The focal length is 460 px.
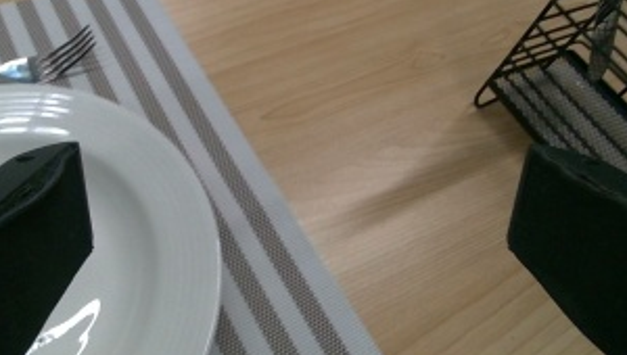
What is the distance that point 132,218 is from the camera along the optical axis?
22.4 cm

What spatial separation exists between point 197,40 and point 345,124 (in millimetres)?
123

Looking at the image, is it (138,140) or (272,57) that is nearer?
(138,140)

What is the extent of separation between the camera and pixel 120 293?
216 mm

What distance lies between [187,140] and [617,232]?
24.2cm

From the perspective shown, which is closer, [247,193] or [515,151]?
[247,193]

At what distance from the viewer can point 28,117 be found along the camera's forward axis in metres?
0.228

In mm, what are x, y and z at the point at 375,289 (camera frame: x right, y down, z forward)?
(33, 61, 255)

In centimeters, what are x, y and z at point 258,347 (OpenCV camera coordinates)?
(-2.8, 8.5, 22.7)

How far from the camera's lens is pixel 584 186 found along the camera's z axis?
0.076m

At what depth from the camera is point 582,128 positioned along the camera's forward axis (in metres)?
0.333

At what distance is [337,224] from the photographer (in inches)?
10.62

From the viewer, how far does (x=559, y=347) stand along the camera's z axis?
0.852 ft

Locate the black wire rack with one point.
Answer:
[623,42]

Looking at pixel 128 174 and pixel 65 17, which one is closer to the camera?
pixel 128 174

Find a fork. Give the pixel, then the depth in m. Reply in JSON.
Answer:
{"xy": [26, 63], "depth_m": 0.277}

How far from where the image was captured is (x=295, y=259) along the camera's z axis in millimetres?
253

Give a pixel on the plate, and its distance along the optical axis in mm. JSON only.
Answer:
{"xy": [143, 230], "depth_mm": 221}

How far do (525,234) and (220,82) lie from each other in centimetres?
25.0

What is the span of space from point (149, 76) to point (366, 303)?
0.199 metres
